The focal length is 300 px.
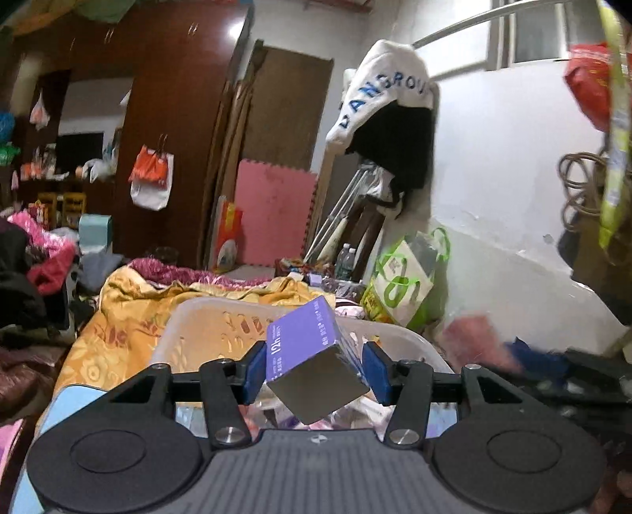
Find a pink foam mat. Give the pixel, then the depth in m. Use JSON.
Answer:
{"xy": [273, 213], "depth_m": 2.727}

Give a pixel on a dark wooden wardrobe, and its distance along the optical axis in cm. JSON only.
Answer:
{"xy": [173, 118], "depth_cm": 181.6}

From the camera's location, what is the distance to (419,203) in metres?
1.268

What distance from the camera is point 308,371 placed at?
12.6cm

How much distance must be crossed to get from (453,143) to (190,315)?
120.1 centimetres

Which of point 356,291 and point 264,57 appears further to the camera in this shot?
point 264,57

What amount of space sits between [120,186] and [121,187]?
1.4 cm

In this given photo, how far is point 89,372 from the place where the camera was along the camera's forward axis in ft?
1.883

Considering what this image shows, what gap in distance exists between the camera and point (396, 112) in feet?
3.573

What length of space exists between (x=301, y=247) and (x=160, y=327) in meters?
2.176

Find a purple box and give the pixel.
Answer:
[308,348]

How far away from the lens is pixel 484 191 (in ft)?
2.877

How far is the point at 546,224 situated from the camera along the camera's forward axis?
627mm

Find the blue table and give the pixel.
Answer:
(67,403)

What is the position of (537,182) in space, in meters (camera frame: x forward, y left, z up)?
(0.654, -0.655, 0.290)

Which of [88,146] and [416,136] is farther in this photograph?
[88,146]

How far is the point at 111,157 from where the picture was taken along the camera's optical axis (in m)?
1.953

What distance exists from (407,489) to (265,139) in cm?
285.8

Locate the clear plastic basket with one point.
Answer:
(205, 316)

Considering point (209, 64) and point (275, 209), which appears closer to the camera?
point (209, 64)

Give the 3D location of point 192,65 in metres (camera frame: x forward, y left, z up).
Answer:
(1.669, 0.953, 1.650)

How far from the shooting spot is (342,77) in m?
2.437

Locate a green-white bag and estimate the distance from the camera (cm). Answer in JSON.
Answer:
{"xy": [406, 276], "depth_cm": 100.5}
